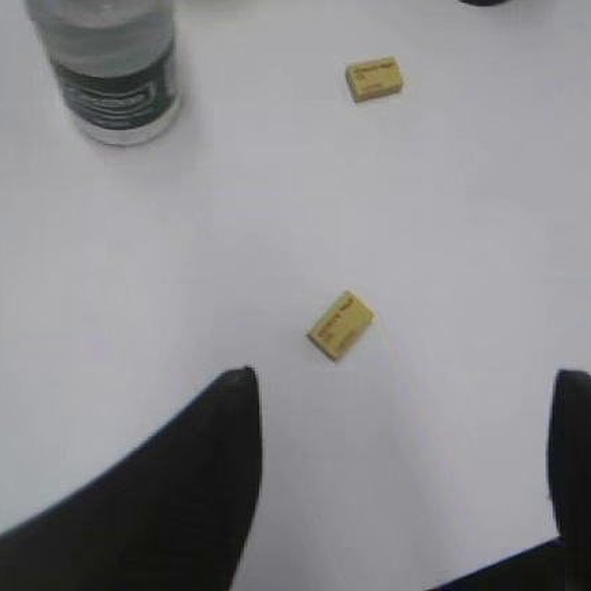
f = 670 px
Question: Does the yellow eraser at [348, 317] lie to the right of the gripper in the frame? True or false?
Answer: False

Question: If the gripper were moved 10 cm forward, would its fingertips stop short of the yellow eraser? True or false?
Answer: True

